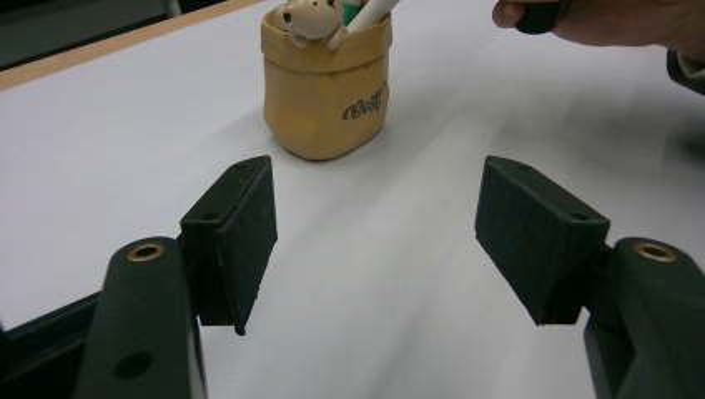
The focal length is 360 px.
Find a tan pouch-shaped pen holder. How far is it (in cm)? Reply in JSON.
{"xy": [325, 92], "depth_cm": 20.4}
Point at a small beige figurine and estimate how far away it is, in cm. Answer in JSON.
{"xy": [308, 19], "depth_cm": 16.9}
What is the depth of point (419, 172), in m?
0.23
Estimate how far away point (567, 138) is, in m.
0.25
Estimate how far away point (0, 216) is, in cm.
20.7
